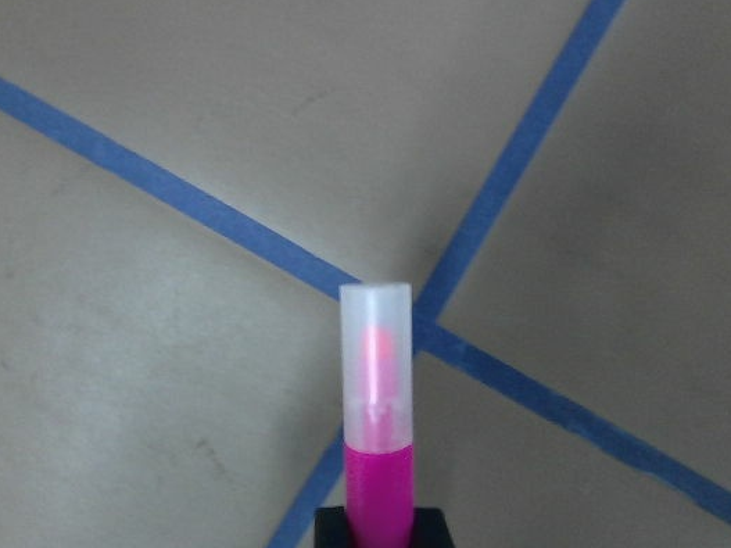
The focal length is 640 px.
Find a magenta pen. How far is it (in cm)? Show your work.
Pixel: (375, 311)
Edges: (346, 466), (412, 464)
Size in pixels = √((412 − 346)² + (466 − 464)²) = 66 px
True size ≈ 1.5 cm
Distance from the camera = focal length × true size ÷ size in pixels = 640 × 1.5 ÷ 66 = 14.5 cm
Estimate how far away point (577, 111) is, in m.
0.222
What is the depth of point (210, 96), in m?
0.222
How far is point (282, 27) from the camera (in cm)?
22.0
